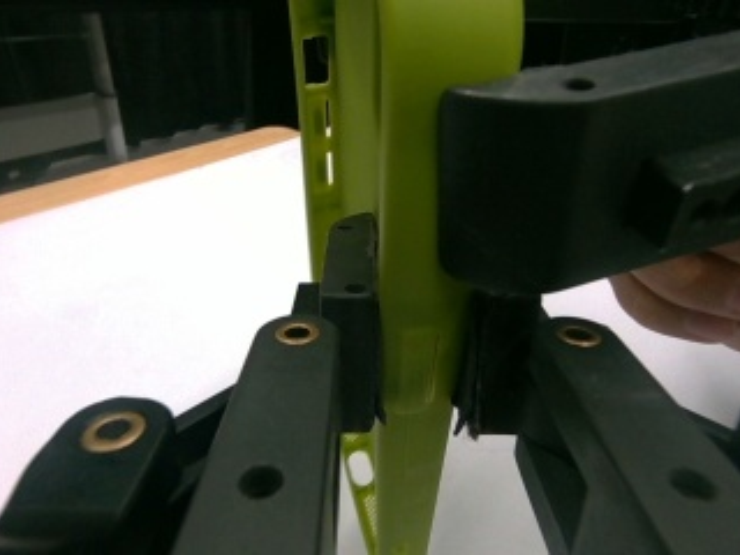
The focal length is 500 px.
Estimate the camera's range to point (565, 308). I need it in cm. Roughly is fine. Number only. 34
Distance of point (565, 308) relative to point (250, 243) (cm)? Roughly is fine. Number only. 23
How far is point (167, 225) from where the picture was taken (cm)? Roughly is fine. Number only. 39
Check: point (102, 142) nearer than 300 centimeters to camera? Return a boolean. True
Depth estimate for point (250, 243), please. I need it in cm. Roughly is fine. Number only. 37
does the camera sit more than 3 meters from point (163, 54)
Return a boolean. False
